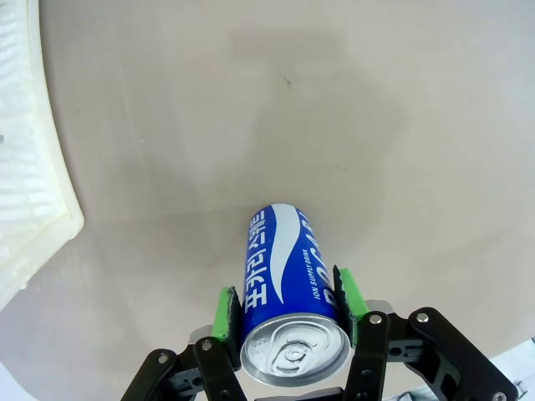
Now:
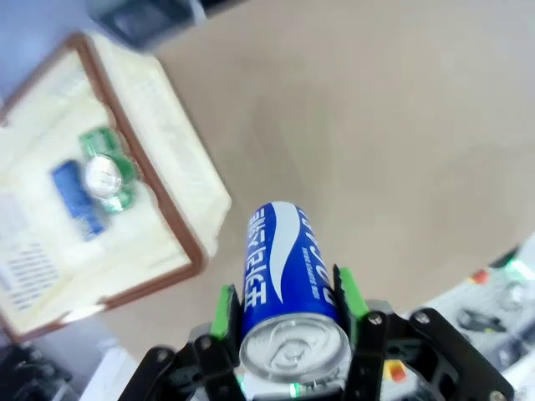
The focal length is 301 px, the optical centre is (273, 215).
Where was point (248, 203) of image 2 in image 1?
[109, 221]
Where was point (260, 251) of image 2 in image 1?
moved
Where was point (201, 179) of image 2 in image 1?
[16, 172]
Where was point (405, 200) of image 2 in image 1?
[379, 279]
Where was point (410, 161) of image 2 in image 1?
[410, 221]
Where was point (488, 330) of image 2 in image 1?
out of view
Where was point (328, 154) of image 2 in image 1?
[260, 172]
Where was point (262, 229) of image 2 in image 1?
moved
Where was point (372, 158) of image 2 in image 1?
[344, 199]
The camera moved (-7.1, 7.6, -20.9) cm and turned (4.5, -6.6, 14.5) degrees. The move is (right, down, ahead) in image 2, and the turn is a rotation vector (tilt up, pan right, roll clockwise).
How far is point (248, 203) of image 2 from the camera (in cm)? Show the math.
Match in image 1: (109, 221)
Lens distortion: too large to triangulate
Estimated depth ≈ 46.1 cm
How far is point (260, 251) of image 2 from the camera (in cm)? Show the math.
Match in image 1: it moved, so can't triangulate
Estimated depth ≈ 15.2 cm
